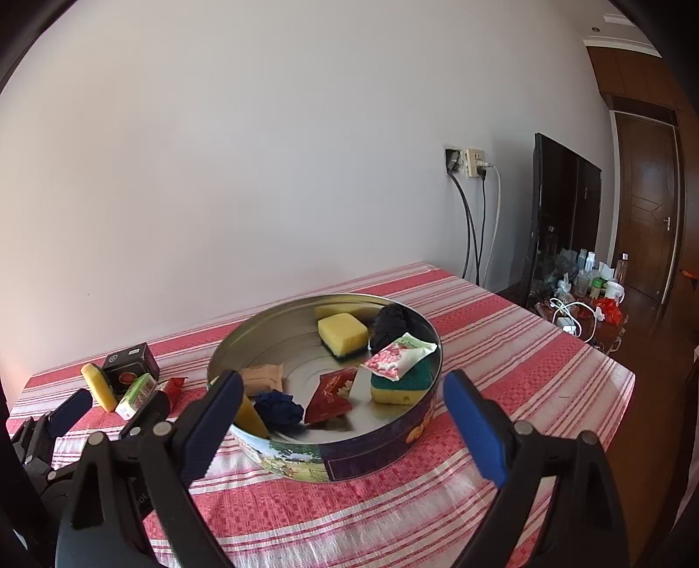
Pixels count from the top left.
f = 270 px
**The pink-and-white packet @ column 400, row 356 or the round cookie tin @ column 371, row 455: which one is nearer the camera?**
The round cookie tin sits closer.

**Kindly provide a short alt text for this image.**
A gripper in front of a round tin of small items on a striped tablecloth.

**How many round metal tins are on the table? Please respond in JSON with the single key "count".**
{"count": 1}

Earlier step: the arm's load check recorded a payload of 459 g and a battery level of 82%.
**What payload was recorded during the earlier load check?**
459 g

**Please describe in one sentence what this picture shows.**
A black gripper faces a table with a red-and-white striped cloth, on which a round metal tin holds sponges, packets and crumpled items, with a dark screen and a wooden door visible to the right.

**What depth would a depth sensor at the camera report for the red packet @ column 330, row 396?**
Around 26.3 centimeters.

